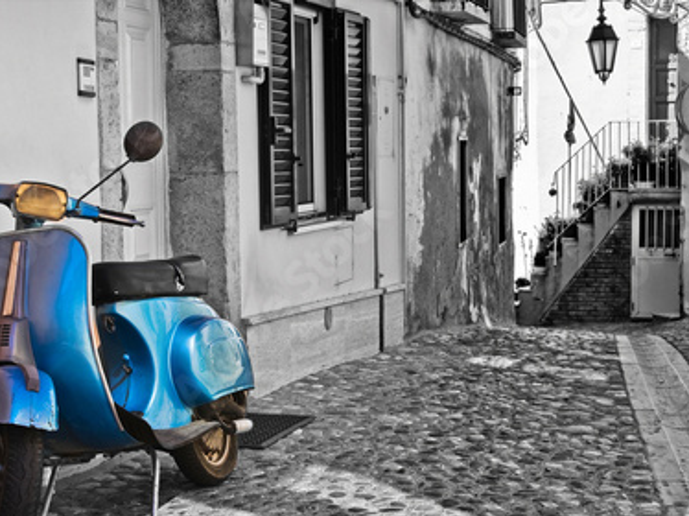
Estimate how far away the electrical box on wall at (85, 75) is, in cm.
658.2
